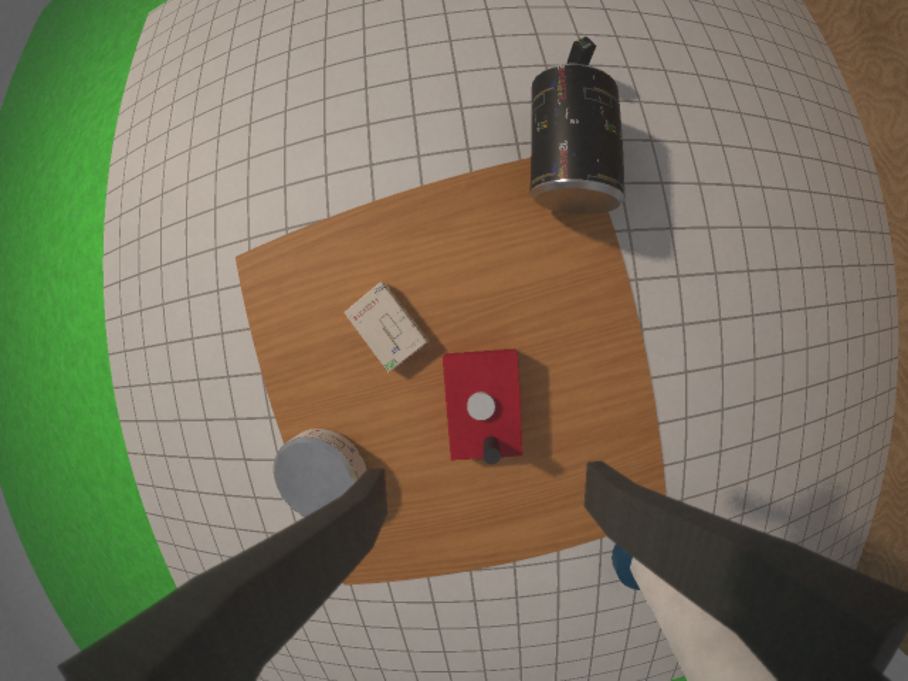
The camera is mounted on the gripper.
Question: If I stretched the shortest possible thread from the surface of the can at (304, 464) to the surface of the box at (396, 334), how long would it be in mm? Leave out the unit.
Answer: 77

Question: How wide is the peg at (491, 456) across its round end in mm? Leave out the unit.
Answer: 13

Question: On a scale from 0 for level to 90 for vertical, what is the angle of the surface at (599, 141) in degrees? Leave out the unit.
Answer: 13

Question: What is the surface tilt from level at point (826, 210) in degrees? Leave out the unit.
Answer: 0

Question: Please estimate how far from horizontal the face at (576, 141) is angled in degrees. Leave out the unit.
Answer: 14

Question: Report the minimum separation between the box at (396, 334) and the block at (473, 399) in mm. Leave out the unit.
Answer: 17

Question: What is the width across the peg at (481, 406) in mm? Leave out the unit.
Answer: 21

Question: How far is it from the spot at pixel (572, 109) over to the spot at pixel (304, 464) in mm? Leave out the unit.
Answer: 355

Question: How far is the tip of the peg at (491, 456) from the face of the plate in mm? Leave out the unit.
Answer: 28

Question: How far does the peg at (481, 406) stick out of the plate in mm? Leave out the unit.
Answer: 6

